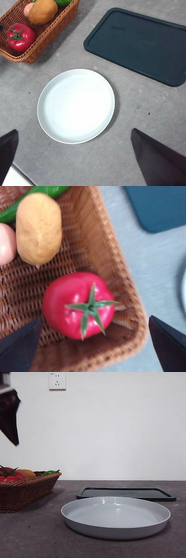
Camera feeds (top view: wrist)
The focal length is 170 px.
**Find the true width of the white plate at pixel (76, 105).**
roughly 18.5 cm

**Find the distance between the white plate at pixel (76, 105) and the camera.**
roughly 41.6 cm

